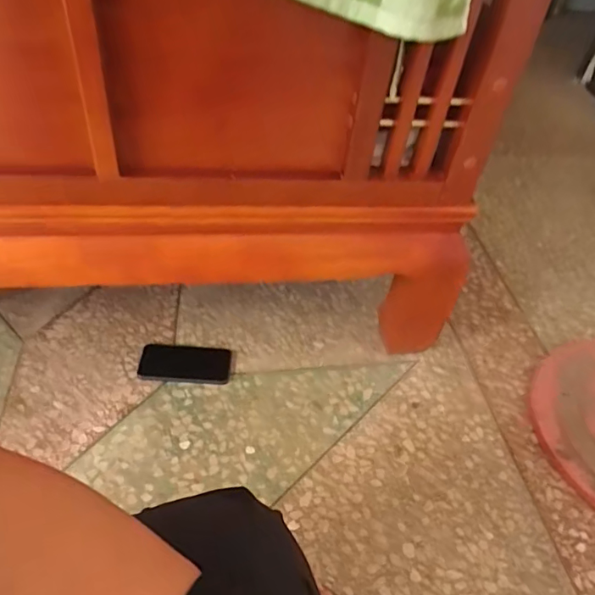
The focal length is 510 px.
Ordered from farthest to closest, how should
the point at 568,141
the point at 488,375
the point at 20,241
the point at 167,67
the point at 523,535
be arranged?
the point at 568,141 → the point at 488,375 → the point at 523,535 → the point at 20,241 → the point at 167,67

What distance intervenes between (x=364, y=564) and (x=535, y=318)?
25.82 inches

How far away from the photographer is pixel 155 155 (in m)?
0.695

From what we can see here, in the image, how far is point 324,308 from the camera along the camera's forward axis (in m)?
1.082

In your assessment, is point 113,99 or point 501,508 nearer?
point 113,99

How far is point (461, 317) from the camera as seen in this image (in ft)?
3.582

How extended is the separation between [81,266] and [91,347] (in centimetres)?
25.8

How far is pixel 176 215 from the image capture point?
2.325 feet

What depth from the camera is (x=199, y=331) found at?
990 millimetres

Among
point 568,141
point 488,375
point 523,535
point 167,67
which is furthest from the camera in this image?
point 568,141

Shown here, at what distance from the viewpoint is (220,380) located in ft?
3.034

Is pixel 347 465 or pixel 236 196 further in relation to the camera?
pixel 347 465

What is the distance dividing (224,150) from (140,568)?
0.565 metres

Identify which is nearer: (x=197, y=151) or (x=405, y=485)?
(x=197, y=151)

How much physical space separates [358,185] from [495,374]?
0.510 meters

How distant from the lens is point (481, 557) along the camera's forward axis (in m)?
0.745

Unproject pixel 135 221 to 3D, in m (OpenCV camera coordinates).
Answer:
(-0.223, -0.104, 0.705)

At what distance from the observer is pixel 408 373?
3.185 feet

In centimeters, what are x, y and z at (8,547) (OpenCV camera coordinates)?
(-13.6, 11.8, 24.2)

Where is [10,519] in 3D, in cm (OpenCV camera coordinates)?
(-13.9, 10.8, 24.9)

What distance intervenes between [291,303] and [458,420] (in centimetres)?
40.8

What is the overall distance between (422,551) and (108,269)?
2.012 feet

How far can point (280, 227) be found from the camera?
74.3cm
